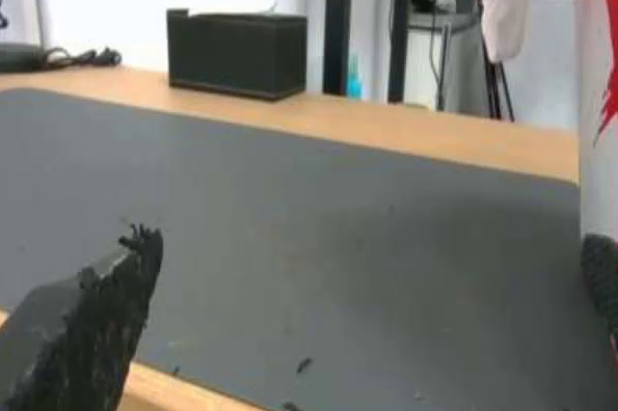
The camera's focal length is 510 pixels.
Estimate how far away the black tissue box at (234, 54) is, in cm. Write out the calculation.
Physical size ~ 22.9 cm
Edges: (168, 51), (305, 58)
Size in the image = sqrt((305 - 168)**2 + (58 - 51)**2) = 137 px
Depth = focal length * physical size / size in the image = 510 * 22.9 / 137 = 85.2 cm
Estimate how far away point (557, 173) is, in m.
0.57
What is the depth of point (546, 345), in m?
0.29
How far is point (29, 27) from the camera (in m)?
1.08
